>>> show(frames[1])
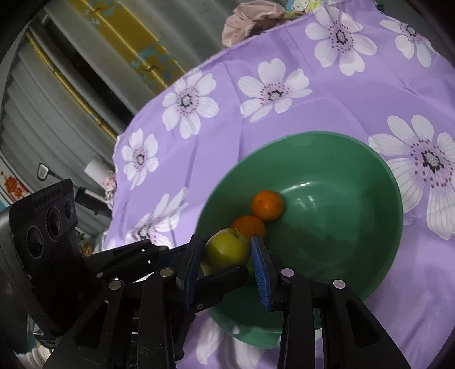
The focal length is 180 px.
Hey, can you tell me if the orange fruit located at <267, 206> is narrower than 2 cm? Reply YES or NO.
NO
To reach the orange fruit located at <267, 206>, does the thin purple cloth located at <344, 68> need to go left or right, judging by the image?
left
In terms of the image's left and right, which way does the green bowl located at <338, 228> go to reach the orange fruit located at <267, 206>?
left
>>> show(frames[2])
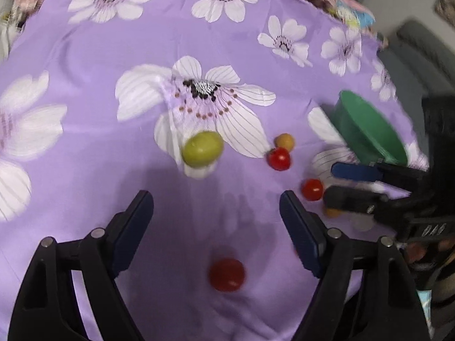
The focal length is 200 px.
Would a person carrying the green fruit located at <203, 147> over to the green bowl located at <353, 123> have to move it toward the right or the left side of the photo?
right
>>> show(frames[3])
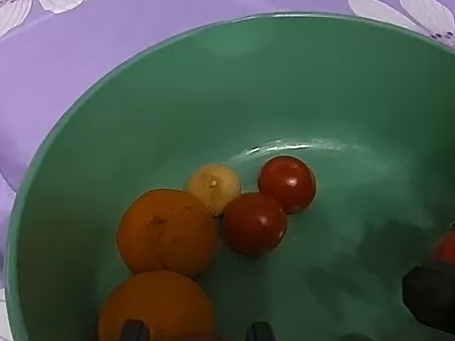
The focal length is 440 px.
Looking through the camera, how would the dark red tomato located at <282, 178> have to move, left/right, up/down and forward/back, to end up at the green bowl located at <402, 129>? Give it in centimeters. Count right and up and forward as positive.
(6.4, 2.7, 0.1)
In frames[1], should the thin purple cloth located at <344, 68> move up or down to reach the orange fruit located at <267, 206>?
down
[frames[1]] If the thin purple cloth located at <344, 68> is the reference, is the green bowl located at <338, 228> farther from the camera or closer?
closer
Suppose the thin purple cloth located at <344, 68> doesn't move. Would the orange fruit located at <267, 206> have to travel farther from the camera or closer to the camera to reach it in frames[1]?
farther
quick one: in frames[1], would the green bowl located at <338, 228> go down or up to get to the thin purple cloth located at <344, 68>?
up
